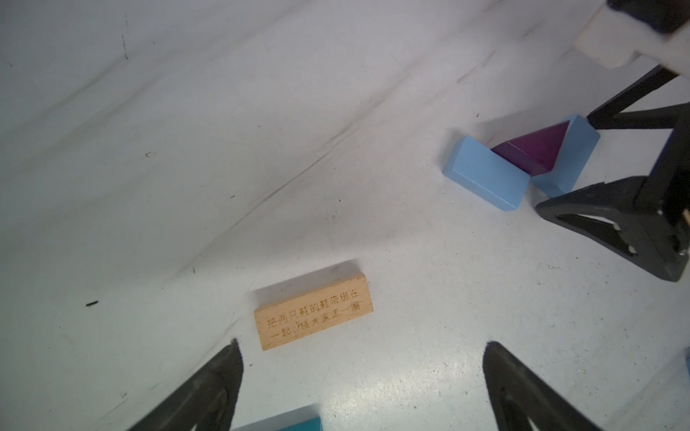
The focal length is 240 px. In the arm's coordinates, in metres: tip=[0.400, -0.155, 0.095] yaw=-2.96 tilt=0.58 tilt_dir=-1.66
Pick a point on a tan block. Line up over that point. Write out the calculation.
Tan block: at (314, 312)
Where the gripper would land: (335, 305)
Gap right in the image ≈ -0.014 m
Gap up in the image ≈ -0.004 m
Image right, in the arm's axes = (cos(yaw), sin(yaw)) = (cos(-2.96), sin(-2.96)) = (-0.984, -0.181)
Image up, in the arm's axes = (-sin(yaw), cos(yaw)) = (0.181, -0.984)
Move = gap right × image right + gap up × image up = -0.014 × (-0.984, -0.181) + (-0.004) × (0.181, -0.984) = (0.013, 0.006) m
New position = tip + move = (0.400, -0.155) + (0.013, 0.006) = (0.413, -0.149) m
Length of the move = √(0.013² + 0.006²) = 0.014 m
Lined up already (within 0.02 m)? 0.014 < 0.02, so yes
